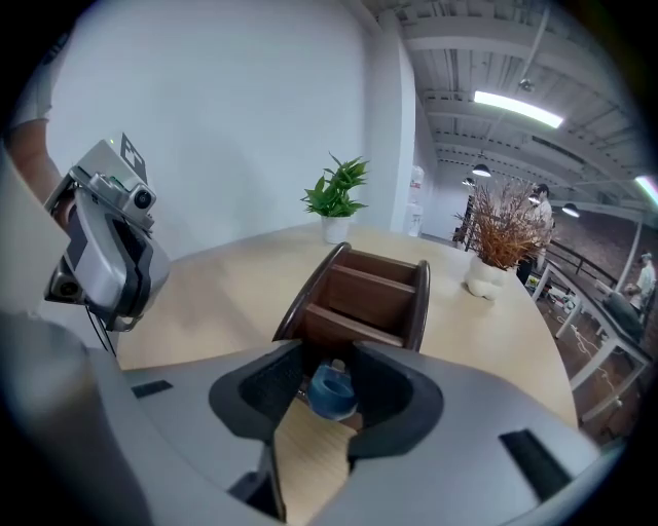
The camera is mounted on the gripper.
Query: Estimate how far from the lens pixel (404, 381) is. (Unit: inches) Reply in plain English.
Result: The scene depth at pixel (404, 381) is 2.1 inches.
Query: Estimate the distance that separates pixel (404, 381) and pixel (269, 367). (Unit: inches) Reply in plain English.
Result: The segment joining pixel (404, 381) and pixel (269, 367) has a length of 2.5 inches.
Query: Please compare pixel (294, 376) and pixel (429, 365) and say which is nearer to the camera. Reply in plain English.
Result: In this photo, of pixel (294, 376) and pixel (429, 365), the one closer to the camera is pixel (429, 365).
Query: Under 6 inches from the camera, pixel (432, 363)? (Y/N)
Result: Y.
